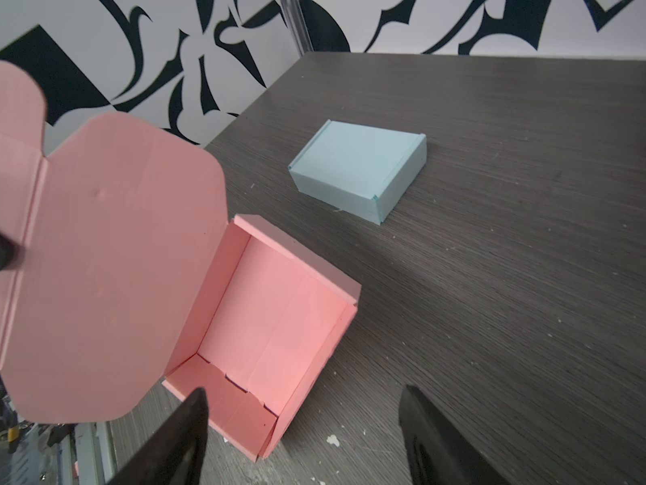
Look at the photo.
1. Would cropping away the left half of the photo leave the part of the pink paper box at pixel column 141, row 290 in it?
no
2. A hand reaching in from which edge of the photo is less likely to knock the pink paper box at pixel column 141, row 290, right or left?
right
